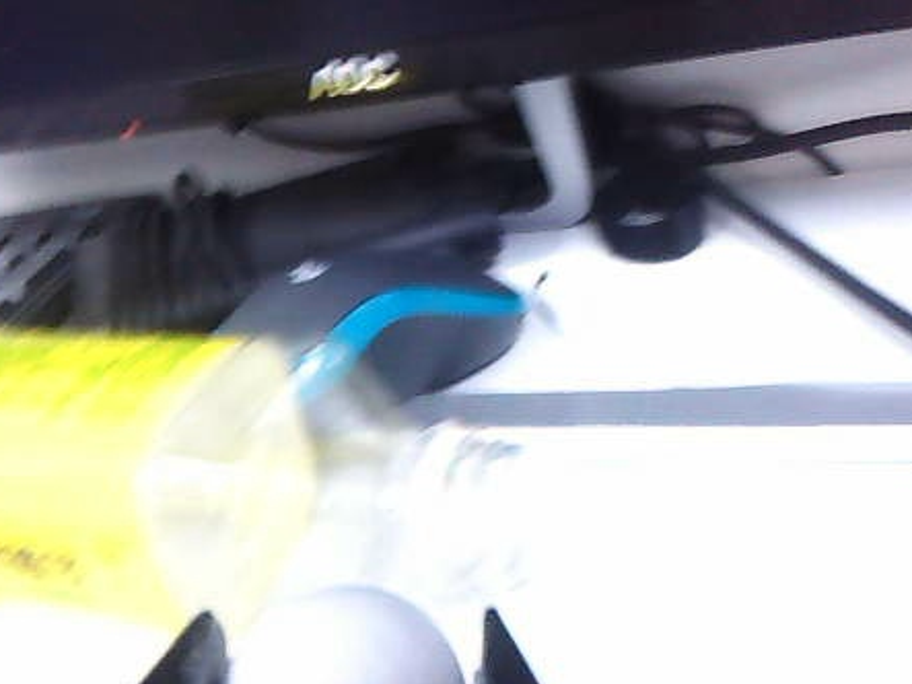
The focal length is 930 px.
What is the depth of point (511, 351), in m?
0.28
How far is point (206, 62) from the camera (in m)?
0.27
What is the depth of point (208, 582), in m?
0.19
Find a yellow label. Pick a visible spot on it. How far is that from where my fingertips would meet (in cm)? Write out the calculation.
Where the fingertips would meet: at (356, 623), depth ~ 9.6 cm
Yellow label: at (5, 452), depth ~ 19.8 cm
Ahead = object depth - fingertip depth = 19.8 - 9.6 = 10.2 cm
Right of the fingertips ~ -8.3 cm
Down from the fingertips ~ 0.4 cm
Straight-line distance = sqrt(ahead**2 + right**2 + down**2) = sqrt(10.2**2 + (-8.3)**2 + 0.4**2) = 13.2 cm
